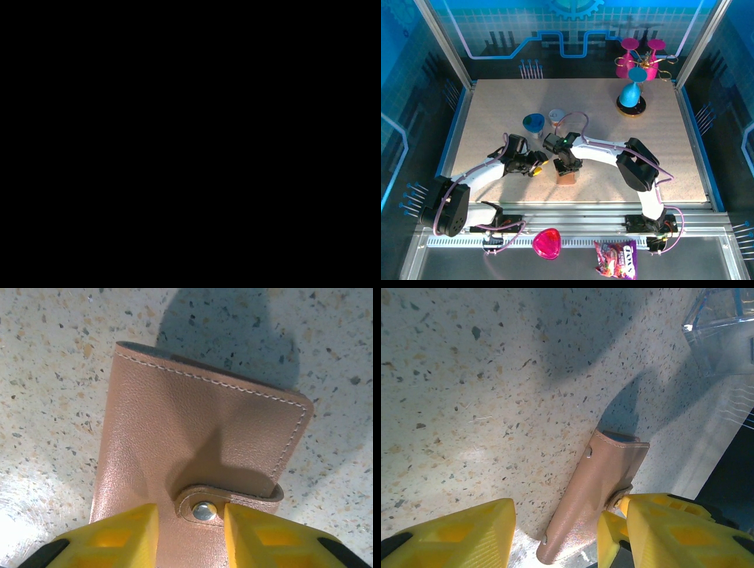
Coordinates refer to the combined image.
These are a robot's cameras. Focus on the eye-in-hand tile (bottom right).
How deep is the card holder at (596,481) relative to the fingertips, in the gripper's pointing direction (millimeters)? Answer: 53
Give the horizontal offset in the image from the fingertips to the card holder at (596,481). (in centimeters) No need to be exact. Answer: right by 2
